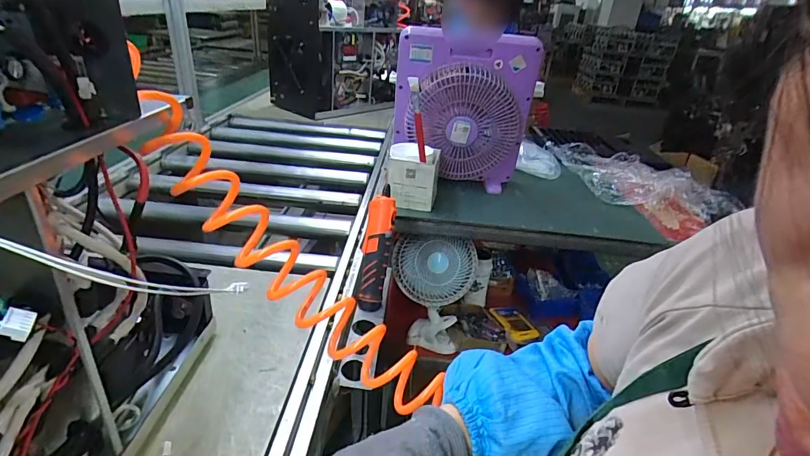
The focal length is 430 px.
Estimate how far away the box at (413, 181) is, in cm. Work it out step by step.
Edges: (414, 142), (414, 210)
Real span across the line of sight ~ 15.3 cm
Apparent span = 210 - 142 = 68 px
Depth = focal length * real span / apparent span = 430 * 15.3 / 68 = 96.8 cm
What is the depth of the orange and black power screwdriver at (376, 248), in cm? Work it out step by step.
Edges: (387, 184), (367, 311)
Real span across the line of sight ~ 22.5 cm
Apparent span = sqrt((387 - 367)**2 + (311 - 184)**2) = 129 px
Depth = focal length * real span / apparent span = 430 * 22.5 / 129 = 75.0 cm
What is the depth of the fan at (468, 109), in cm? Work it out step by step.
Edges: (500, 36), (499, 193)
Real span across the line of sight ~ 37.4 cm
Apparent span = sqrt((500 - 499)**2 + (193 - 36)**2) = 157 px
Depth = focal length * real span / apparent span = 430 * 37.4 / 157 = 102.4 cm
